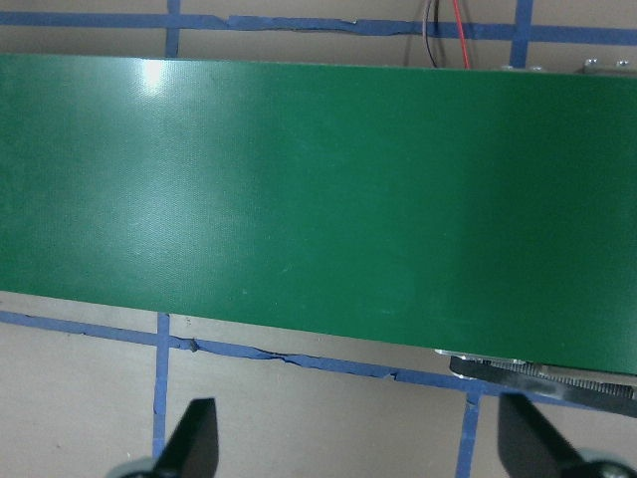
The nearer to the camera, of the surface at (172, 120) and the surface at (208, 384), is the surface at (172, 120).
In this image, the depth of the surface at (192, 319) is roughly 358 mm.
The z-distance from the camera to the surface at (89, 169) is 276 mm.
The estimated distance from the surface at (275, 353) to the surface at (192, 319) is 70 mm.
